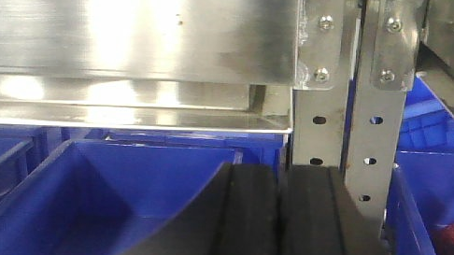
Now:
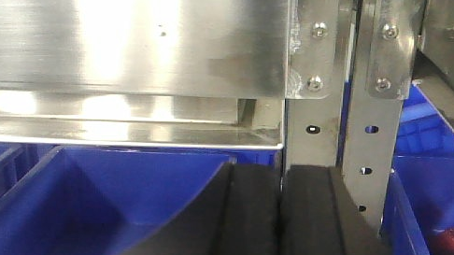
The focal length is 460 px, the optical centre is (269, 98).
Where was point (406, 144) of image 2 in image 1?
[410, 139]
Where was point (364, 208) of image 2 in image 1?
[369, 198]
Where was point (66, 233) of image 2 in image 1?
[75, 226]
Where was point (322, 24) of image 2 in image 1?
[329, 17]
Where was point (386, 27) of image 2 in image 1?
[390, 20]
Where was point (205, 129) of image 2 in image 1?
[217, 115]
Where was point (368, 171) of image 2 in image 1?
[372, 161]
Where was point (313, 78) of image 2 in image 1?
[320, 70]
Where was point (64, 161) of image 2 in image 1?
[74, 154]
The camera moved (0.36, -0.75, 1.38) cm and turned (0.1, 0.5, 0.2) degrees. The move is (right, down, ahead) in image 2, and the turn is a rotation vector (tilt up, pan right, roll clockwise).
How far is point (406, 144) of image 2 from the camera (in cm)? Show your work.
Same point in image 1: (410, 139)
Lens distortion: small
Corrected for the turn = (410, 139) rotated by (-0.1, -0.5, -0.2) degrees = (406, 139)
Parallax in y = 139 - 144 = -5 px, too small to triangulate
Depth by eye ≈ 98.0 cm
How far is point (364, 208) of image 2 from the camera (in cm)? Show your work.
Same point in image 1: (369, 198)
Lens distortion: small
Corrected for the turn = (369, 198) rotated by (-0.1, -0.5, -0.2) degrees = (365, 198)
Parallax in y = 198 - 208 = -10 px
Pixels from centre = 198 - 98 = 100 px
Depth = (focal length × move down - pixels from centre × move ahead) / parallax = (460 × (-0.75) - 100 × 1.38) / (-10) = (-345 - 138) / (-10) = -483 / (-10) = 48.3 cm
